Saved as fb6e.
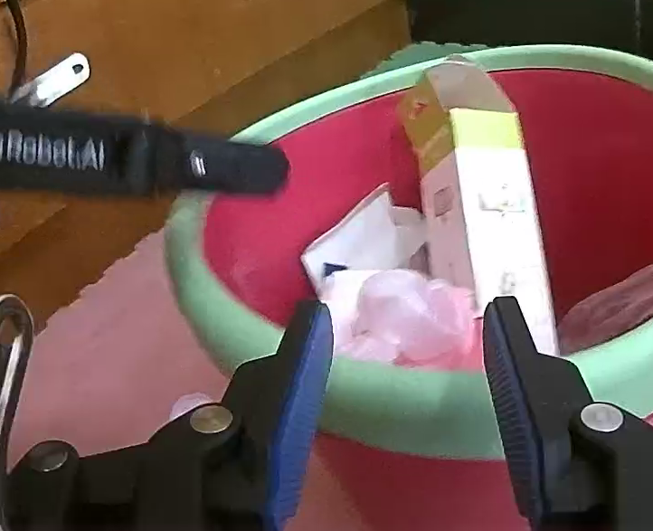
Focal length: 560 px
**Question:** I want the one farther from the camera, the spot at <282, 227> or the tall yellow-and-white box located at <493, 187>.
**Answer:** the spot at <282, 227>

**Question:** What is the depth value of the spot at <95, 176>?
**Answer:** 11.6 centimeters

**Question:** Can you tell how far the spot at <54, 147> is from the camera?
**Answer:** 10.7 centimeters

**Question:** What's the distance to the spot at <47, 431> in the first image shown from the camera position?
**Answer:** 47.4 centimeters

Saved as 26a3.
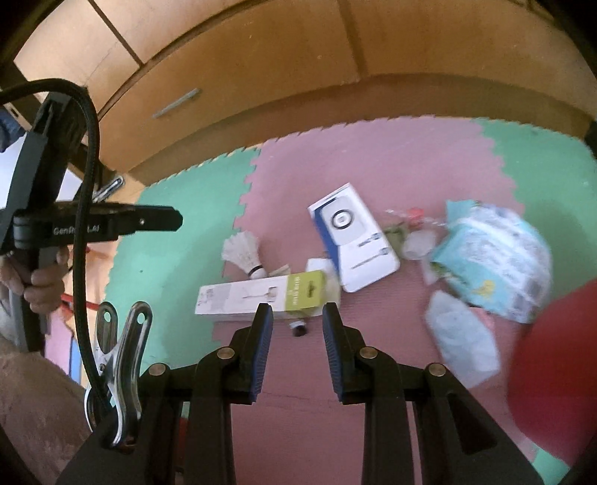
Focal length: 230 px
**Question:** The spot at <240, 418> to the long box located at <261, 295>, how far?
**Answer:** 18.9 centimeters

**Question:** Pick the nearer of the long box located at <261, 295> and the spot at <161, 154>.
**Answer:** the long box located at <261, 295>

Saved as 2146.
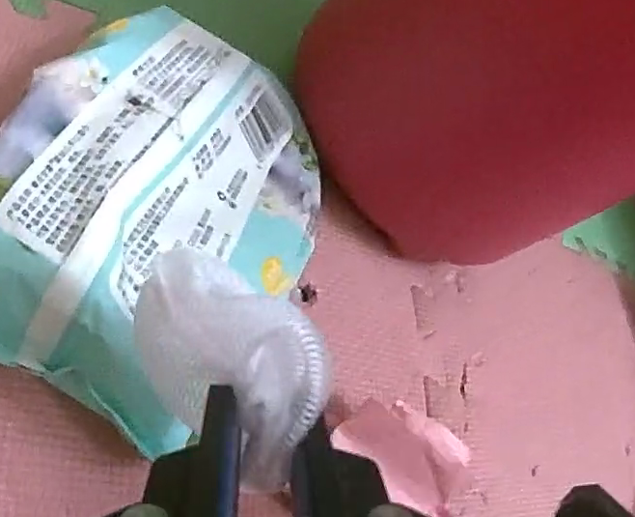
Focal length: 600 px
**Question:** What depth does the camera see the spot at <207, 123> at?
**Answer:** 23.7 centimeters

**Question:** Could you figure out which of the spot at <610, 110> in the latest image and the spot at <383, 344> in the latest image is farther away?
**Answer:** the spot at <383, 344> in the latest image

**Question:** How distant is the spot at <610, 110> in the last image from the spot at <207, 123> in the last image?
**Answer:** 17.6 centimeters

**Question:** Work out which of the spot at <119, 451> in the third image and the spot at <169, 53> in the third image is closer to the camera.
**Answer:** the spot at <119, 451> in the third image

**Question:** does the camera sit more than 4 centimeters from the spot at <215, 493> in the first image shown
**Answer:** yes

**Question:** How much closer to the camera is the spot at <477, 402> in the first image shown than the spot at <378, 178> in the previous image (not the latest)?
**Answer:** 22.4 centimeters

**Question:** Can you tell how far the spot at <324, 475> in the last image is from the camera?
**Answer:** 9.3 centimeters

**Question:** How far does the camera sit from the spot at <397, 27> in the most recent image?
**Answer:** 27.4 centimeters

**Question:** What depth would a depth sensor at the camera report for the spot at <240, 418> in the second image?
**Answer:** 26.5 centimeters

